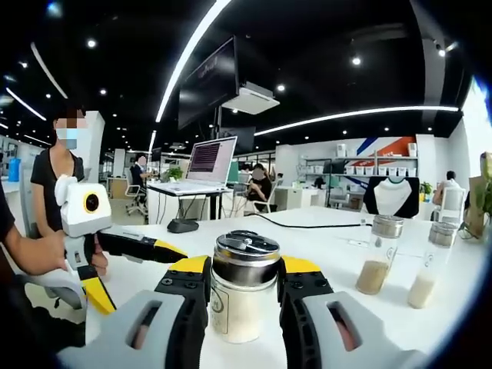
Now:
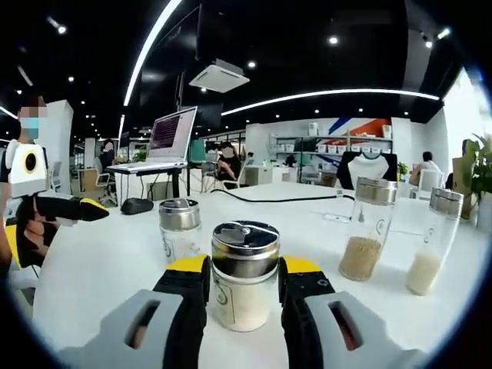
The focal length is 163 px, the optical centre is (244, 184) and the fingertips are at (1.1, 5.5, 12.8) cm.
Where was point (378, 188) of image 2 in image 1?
[389, 227]
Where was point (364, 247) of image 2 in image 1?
[376, 268]
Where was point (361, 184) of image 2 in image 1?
[377, 223]
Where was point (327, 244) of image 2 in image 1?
[347, 265]
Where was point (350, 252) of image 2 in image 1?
[364, 273]
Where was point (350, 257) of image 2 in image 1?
[364, 277]
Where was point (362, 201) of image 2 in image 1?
[376, 234]
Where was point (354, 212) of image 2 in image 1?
[371, 241]
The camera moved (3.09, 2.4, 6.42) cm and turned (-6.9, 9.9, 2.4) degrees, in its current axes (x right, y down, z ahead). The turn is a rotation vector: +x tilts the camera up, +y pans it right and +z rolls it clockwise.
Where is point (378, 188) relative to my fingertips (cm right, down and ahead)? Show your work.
In image 1: (389, 227)
Lens distortion: too large to triangulate
Depth by eye ≈ 12.5 cm
Right of the camera ≈ 13.8 cm
Down from the camera ≈ 0.4 cm
Offset = (right, down, depth) - fingertips = (13.8, 0.4, 12.5) - (1.1, 5.5, 12.8) = (12.7, -5.1, -0.3) cm
Between the fingers? no
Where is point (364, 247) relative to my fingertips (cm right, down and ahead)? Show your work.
In image 1: (376, 268)
Lens distortion: too large to triangulate
Depth by eye ≈ 13.4 cm
Right of the camera ≈ 13.3 cm
Down from the camera ≈ 7.0 cm
Offset = (right, down, depth) - fingertips = (13.3, 7.0, 13.4) - (1.1, 5.5, 12.8) = (12.2, 1.5, 0.6) cm
Between the fingers? no
